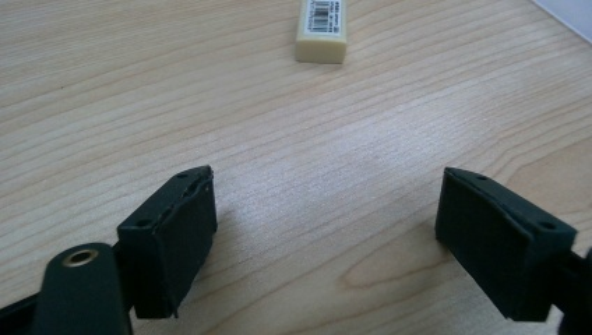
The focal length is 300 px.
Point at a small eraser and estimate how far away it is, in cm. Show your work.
Position in the image: (321, 38)
Endpoints: (298, 32), (345, 32)
Apparent size = 345 - 298 = 47 px
Actual size ≈ 2.1 cm
Depth = focal length · actual size / apparent size = 300 · 2.1 / 47 = 13.4 cm
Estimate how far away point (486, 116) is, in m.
0.127
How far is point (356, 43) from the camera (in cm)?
14.8
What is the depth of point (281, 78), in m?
0.137
